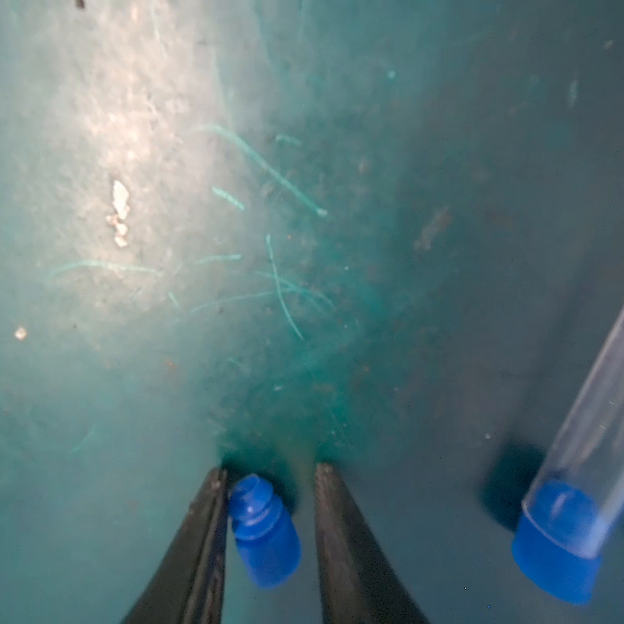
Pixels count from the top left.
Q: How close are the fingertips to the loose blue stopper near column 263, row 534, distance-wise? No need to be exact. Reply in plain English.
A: The straight-line distance between the gripper tips and the loose blue stopper near column 263, row 534 is 1 cm.
